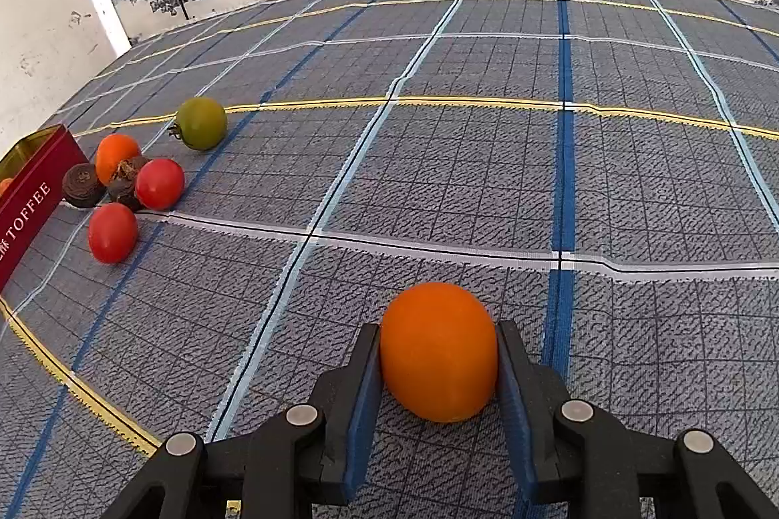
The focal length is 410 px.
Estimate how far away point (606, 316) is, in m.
0.128
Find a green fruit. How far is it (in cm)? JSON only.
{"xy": [198, 125], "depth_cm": 22.4}
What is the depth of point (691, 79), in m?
0.227
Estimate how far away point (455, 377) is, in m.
0.097
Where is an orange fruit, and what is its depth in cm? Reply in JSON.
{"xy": [435, 338], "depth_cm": 10.0}
